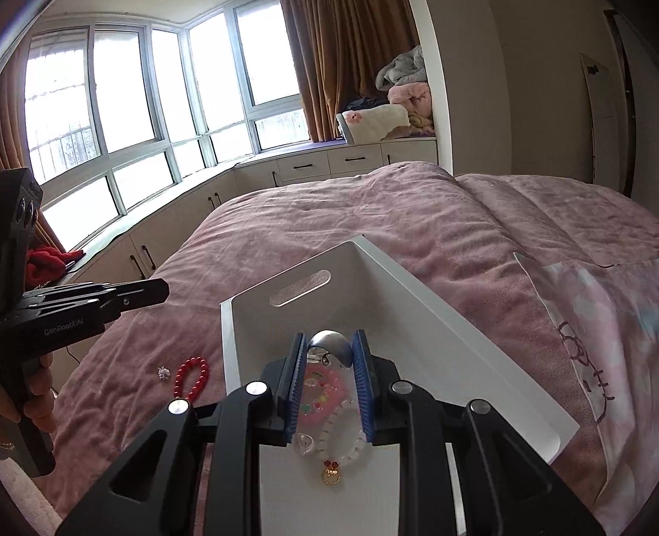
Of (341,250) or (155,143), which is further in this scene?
(155,143)

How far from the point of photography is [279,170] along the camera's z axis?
1.70 m

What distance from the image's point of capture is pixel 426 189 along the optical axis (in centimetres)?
52.7

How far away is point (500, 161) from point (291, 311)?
4.714 feet

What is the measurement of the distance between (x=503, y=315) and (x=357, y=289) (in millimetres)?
183

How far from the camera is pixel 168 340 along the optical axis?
1.150 ft

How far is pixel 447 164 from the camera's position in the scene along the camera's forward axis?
1.31 m

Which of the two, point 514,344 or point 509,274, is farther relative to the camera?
point 509,274

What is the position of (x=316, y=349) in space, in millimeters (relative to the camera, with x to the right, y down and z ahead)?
(-7, 41, 126)

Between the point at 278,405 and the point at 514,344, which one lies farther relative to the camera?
the point at 514,344

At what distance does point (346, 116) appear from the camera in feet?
4.76

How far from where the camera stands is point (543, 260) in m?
0.31

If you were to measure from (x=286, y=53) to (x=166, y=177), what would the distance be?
1506 millimetres

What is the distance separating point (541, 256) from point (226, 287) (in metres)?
0.56

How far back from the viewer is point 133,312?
17.20 inches

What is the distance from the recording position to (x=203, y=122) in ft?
6.83

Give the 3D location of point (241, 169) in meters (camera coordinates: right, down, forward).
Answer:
(-0.638, -0.724, 1.715)

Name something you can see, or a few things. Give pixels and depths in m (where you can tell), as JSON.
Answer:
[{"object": "silver ring", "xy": [329, 350]}, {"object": "small silver ornament", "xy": [164, 372], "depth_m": 0.296}, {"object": "white box", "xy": [415, 313], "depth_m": 0.212}, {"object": "patterned pillow", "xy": [604, 329]}, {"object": "pink bracelet", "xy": [320, 397]}, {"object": "clear bead bracelet", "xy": [343, 430]}]
